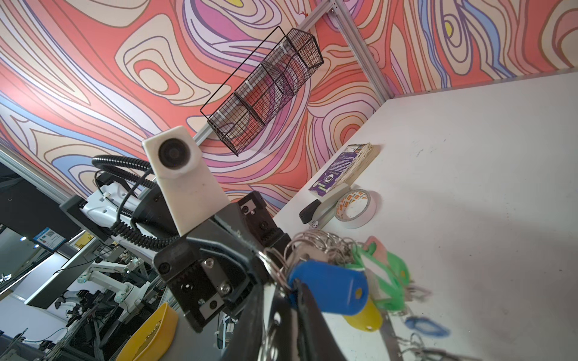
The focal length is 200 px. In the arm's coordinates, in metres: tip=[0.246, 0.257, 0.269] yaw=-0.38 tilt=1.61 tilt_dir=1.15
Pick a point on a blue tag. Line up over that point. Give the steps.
Blue tag: pixel (331, 290)
Where the gripper would land: (275, 294)
Offset right in the image ≈ 0.017 m
Offset up in the image ≈ 0.008 m
Image right, in the arm's axes = (cos(yaw), sin(yaw)) = (cos(-0.38), sin(-0.38)) = (0.929, -0.371)
Image up, in the arm's axes = (-sin(yaw), cos(yaw)) = (0.371, 0.929)
Move = offset right × image right + offset up × image up = 0.017 × (0.929, -0.371) + 0.008 × (0.371, 0.929) = (0.019, 0.001) m
Goal = tip + move = (0.246, 0.257) + (0.019, 0.001) = (0.265, 0.258) m
Length of the move = √(0.019² + 0.001²) = 0.019 m
Already lined up (within 0.02 m)? 0.019 < 0.02, so yes
